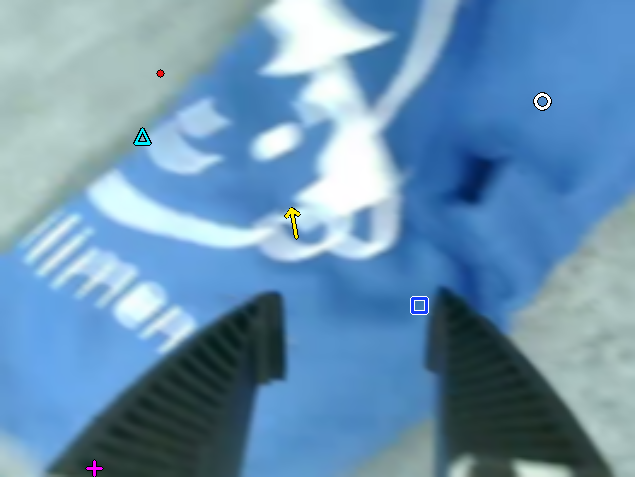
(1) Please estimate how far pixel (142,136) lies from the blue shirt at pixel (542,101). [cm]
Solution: 13.8 cm
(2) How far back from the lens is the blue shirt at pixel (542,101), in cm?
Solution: 19.1 cm
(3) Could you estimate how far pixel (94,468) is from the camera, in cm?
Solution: 8.1 cm
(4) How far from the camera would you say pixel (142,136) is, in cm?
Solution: 19.6 cm
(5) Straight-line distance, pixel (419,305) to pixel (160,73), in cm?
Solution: 12.5 cm
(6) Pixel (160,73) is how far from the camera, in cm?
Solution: 18.9 cm
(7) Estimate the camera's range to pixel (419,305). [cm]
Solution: 21.5 cm
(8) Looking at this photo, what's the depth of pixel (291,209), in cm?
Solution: 20.3 cm
